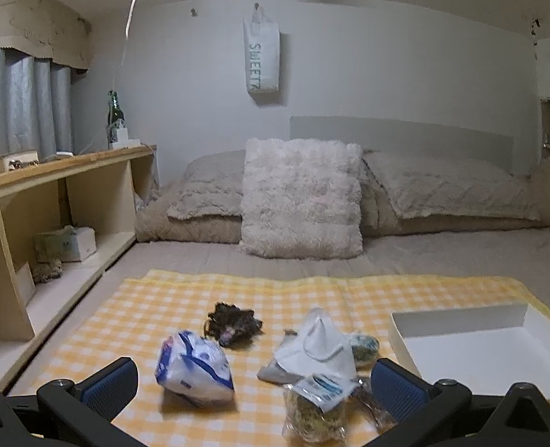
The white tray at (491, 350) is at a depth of 0.504 metres.
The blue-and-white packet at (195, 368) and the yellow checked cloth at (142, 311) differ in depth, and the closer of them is the blue-and-white packet.
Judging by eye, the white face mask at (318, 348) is 0.509 metres from the camera.
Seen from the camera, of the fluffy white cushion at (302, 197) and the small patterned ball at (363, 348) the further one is the fluffy white cushion.
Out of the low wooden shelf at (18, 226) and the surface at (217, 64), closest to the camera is the low wooden shelf at (18, 226).
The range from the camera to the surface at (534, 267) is 0.844 metres.
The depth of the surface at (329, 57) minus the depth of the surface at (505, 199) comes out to 0.186 metres.
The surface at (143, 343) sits 0.542 metres from the camera.
